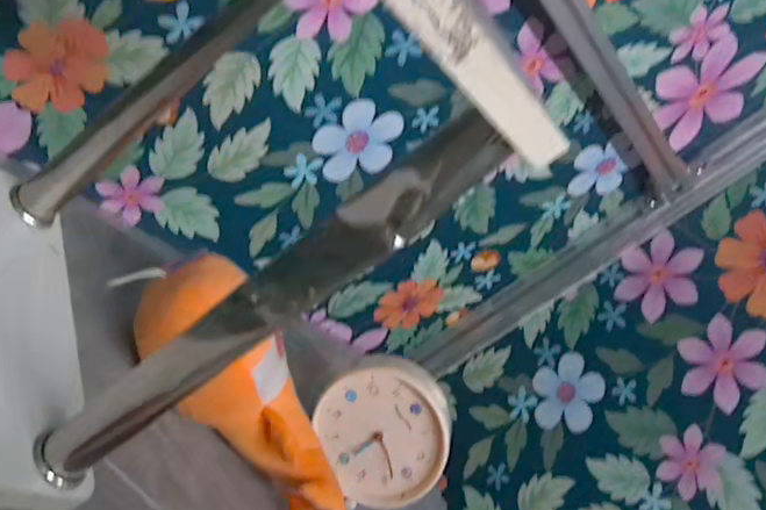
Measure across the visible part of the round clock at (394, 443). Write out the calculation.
Real span ≈ 12.3 cm
Opposite edges: (359, 368), (419, 497)
Span in the image = √((419 − 359)² + (497 − 368)²) = 142 px
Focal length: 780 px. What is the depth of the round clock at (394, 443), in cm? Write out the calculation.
Distance from the camera = focal length × real span / span in the image = 780 × 12.3 / 142 = 67.6 cm
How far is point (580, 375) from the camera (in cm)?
91.4
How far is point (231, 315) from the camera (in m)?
0.35
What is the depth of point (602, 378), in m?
0.90
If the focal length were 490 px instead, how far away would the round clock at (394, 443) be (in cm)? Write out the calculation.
Distance from the camera = focal length × real span / span in the image = 490 × 12.3 / 142 = 42.4 cm
